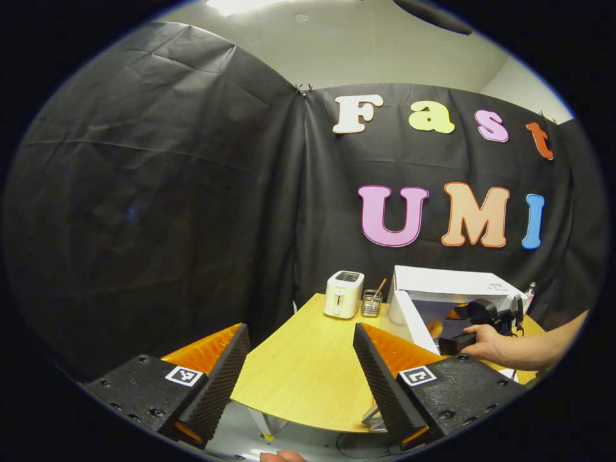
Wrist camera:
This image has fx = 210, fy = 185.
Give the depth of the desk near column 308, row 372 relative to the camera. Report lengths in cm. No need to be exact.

39 centimetres

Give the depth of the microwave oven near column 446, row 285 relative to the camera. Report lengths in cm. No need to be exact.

44 centimetres

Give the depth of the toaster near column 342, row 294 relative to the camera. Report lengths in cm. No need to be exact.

66 centimetres

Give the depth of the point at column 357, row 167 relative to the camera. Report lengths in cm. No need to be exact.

89 centimetres

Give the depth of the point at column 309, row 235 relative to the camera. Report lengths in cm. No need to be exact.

96 centimetres

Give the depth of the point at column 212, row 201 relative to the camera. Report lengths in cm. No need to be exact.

57 centimetres

